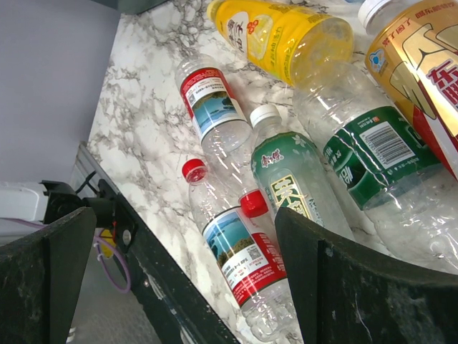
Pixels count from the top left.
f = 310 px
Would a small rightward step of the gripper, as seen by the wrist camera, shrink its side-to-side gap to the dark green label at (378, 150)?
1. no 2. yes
2
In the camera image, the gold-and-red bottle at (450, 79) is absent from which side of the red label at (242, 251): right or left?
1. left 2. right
1
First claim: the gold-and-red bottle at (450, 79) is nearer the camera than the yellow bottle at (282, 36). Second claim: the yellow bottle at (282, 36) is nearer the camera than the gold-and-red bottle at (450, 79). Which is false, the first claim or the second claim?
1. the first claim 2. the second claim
2
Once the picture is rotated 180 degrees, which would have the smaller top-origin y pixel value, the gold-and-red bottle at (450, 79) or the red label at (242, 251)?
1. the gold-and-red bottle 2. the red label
2
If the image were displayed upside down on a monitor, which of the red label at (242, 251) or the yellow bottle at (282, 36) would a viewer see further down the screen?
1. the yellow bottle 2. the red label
1
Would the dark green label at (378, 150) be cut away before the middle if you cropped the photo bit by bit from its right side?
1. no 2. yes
2
